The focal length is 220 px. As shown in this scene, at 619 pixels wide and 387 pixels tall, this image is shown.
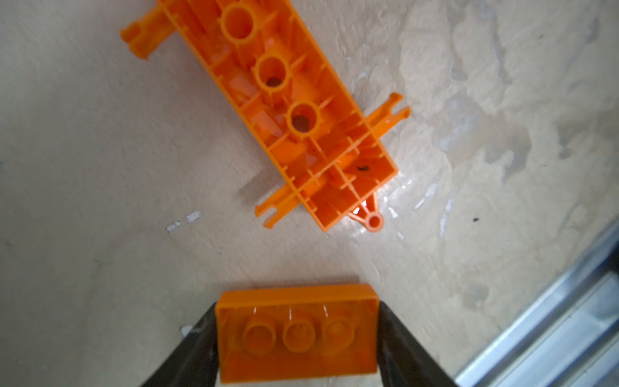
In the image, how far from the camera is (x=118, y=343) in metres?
0.10

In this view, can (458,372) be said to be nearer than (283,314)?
No

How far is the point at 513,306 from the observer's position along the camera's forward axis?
0.347 ft

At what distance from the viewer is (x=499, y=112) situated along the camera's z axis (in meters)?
0.10

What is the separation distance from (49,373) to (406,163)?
0.594 ft

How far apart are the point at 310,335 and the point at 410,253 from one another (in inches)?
2.18

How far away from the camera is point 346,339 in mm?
86

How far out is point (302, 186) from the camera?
0.07m

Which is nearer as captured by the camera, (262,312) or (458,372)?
(262,312)

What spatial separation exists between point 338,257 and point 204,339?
0.06 metres

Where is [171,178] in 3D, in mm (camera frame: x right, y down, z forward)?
(-53, -3, 91)

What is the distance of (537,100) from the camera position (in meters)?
0.10

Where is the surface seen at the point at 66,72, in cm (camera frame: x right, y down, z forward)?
(-9.0, -4.2, 8.4)

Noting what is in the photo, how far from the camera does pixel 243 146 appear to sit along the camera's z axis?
91mm

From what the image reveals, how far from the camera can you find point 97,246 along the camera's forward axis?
92 millimetres

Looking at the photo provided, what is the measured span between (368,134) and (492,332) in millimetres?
117

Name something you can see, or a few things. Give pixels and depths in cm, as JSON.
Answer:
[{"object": "mottled beige worktop", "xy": [100, 168], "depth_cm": 8.9}, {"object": "small orange studded plastic brick", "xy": [298, 334], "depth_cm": 8.6}]
